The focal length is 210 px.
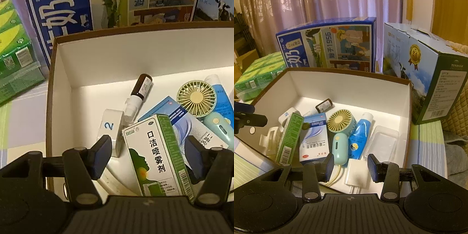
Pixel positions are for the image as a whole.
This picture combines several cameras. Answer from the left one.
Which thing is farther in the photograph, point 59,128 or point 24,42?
point 24,42

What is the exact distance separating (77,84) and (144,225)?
0.334 m

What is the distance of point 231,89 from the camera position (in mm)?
352

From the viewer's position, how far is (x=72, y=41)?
28.4 centimetres

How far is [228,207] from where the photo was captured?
0.055m

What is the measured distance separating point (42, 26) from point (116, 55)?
0.128 m

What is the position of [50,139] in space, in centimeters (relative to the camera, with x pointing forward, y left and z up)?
(20.2, 6.7, -2.3)

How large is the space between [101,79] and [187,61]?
157mm

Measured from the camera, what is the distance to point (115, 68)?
1.127ft

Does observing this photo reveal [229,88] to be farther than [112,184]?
Yes

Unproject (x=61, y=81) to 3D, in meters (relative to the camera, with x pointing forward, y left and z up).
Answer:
(0.292, 0.081, 0.049)

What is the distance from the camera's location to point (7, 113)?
0.354 m

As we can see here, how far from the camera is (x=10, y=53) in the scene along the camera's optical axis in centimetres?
30.0

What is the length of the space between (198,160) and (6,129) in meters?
0.333

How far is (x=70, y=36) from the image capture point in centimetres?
27.6

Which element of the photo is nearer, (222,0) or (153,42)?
(153,42)

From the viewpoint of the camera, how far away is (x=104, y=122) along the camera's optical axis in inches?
11.01
